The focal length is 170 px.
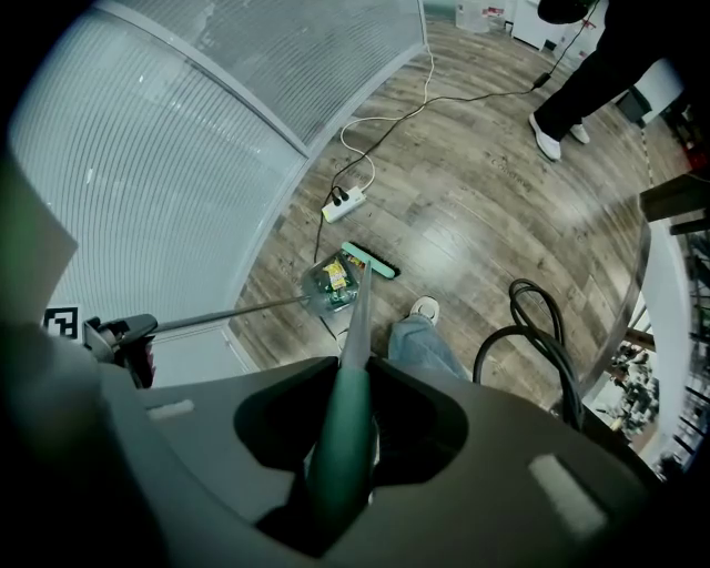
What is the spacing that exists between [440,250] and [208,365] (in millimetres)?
1448

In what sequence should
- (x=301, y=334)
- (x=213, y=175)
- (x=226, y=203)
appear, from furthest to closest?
(x=301, y=334)
(x=226, y=203)
(x=213, y=175)

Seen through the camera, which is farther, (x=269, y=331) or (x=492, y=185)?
(x=269, y=331)

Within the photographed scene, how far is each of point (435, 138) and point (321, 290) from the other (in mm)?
935

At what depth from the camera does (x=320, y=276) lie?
2.660ft

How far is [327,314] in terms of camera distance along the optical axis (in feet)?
2.67

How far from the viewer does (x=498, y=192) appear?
1.787 ft

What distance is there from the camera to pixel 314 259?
830mm

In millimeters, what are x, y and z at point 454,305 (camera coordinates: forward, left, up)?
(627, -403, -105)

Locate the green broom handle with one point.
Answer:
[345,412]

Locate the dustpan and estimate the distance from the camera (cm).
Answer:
(331, 283), 78.8 cm

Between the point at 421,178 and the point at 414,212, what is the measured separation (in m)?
0.17

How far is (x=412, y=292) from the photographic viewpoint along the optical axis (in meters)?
0.68

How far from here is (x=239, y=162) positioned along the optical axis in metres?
0.56

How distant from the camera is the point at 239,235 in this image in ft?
2.66

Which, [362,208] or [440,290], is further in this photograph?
[362,208]

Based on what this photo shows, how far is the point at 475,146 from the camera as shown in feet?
1.84

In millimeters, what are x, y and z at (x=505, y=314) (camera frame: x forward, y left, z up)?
(555, -620, -143)

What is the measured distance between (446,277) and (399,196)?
0.40 m
